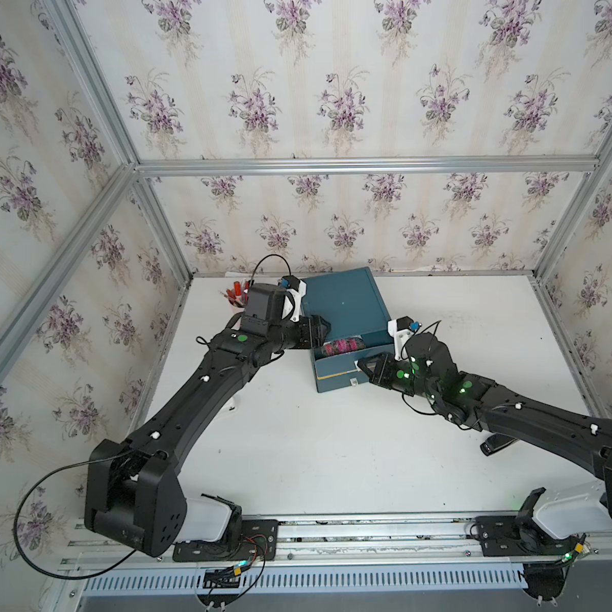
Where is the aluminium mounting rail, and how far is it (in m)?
(511, 539), 0.742 m
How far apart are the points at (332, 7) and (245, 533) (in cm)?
106.4
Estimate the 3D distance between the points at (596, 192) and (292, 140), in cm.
82.0
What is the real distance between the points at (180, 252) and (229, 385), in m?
0.783
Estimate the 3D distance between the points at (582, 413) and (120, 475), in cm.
98.6
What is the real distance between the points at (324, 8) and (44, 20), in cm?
52.3
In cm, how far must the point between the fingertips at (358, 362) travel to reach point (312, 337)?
13.2
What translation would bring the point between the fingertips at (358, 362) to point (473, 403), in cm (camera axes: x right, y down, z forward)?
17.6, 3.3, -21.5
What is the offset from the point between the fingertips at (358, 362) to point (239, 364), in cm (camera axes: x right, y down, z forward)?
-17.9, -3.3, -24.9
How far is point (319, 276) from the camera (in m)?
0.906
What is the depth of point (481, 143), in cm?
95.4
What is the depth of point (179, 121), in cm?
88.9
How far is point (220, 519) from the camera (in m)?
0.620
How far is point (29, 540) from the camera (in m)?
0.659
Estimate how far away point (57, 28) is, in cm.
71.3
